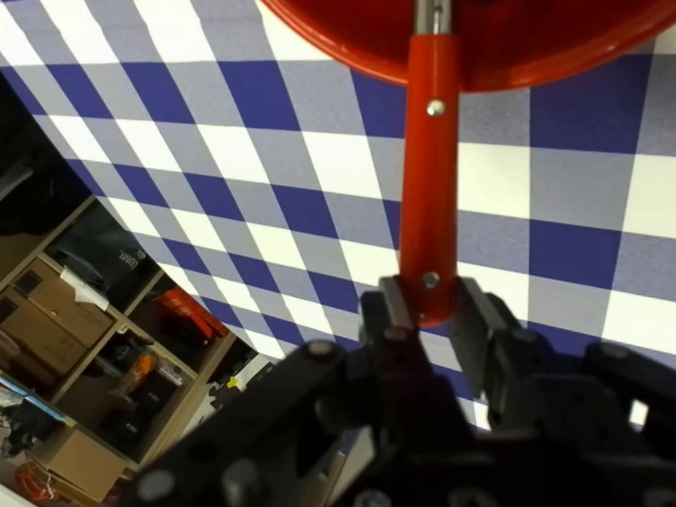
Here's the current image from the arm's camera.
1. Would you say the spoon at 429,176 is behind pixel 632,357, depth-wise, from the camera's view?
yes
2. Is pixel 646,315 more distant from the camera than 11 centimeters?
yes
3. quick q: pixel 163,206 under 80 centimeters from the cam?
yes
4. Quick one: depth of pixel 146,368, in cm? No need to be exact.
It's about 184 centimeters away.
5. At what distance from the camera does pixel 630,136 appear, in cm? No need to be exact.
It's roughly 21 centimeters from the lens.
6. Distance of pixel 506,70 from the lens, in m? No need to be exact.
Pixel 506,70 sits about 0.15 meters away.
